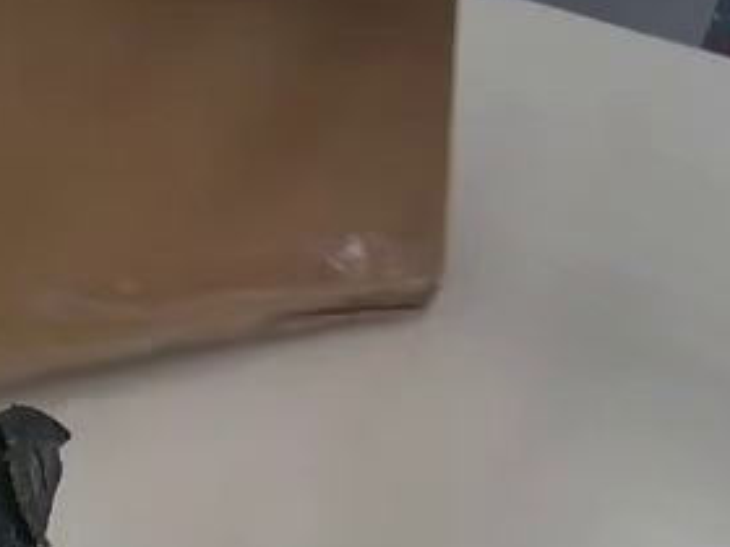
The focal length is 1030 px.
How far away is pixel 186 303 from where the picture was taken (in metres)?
0.317

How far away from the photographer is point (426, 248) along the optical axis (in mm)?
353

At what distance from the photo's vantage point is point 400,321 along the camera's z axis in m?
0.362

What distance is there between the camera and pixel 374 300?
35.3 centimetres

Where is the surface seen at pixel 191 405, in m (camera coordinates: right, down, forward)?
(-0.053, 0.041, 0.316)

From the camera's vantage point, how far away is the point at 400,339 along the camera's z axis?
1.163 ft

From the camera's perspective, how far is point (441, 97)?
336 mm

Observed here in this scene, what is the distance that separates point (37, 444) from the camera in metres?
0.096

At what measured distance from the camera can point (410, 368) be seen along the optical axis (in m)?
0.343

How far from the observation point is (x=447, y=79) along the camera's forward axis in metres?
0.335
